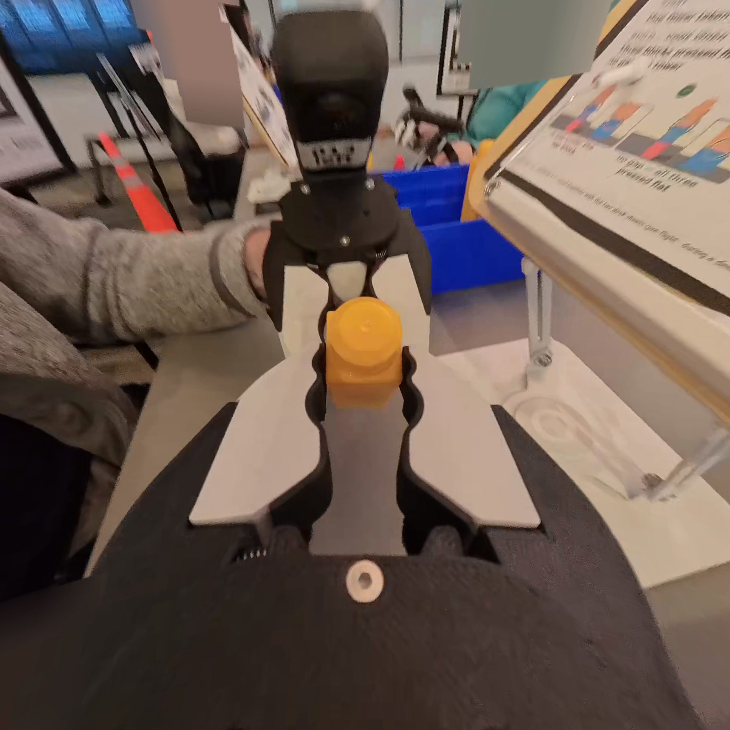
**Question:** Verify: point 478,116 has smaller depth from the camera than the traffic cone at pixel 132,179.
**Answer:** yes

**Question:** Verify: point 74,328 has smaller depth from the camera than the tilted instruction board at pixel 594,204.
**Answer:** no

**Question:** Verify: point 405,133 has smaller depth from the camera than point 663,92.
**Answer:** no

**Question:** Verify: point 653,3 has smaller depth from the camera than point 11,28.
**Answer:** yes

